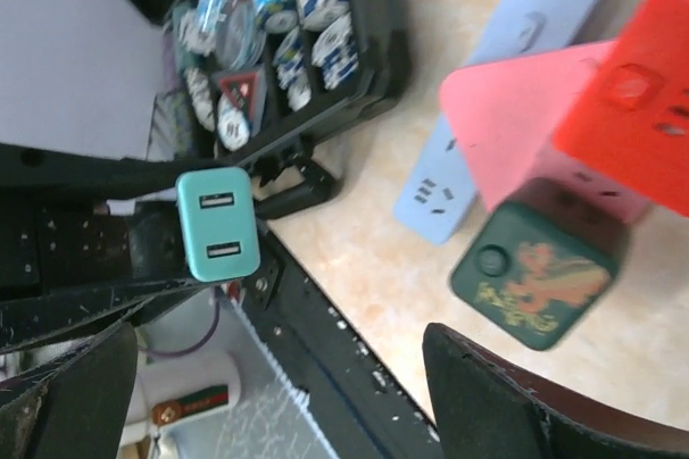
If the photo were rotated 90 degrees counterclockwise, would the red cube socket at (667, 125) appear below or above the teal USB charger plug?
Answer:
above
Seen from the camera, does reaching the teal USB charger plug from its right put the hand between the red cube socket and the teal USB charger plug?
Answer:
yes
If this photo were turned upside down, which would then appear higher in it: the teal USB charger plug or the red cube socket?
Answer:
the teal USB charger plug
